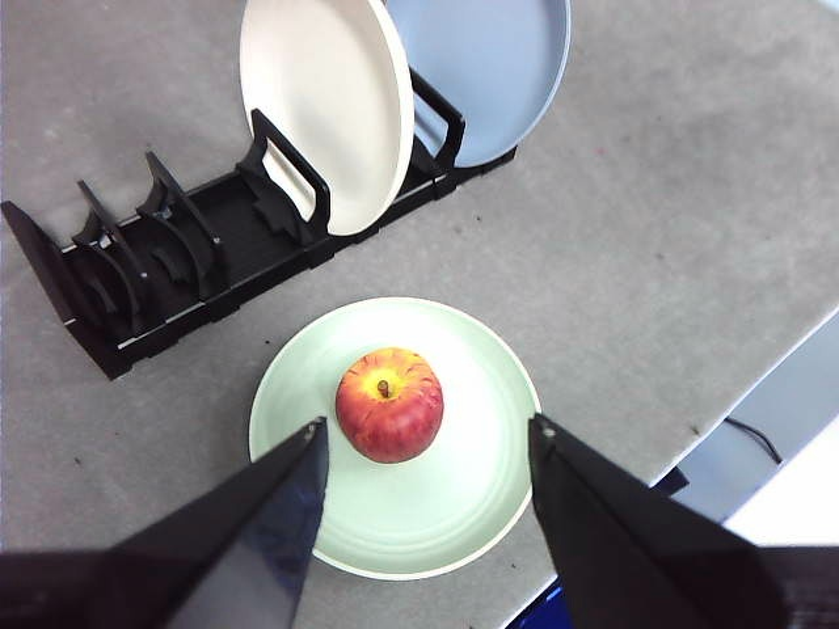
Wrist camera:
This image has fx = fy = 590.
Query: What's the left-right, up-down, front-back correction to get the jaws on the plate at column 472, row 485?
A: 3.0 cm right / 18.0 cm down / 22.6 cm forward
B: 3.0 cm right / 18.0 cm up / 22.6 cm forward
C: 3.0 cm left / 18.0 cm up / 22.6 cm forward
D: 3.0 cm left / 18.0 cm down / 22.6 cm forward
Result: A
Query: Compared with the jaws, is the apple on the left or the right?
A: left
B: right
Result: A
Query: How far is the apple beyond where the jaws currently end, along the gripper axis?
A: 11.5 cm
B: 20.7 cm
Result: B
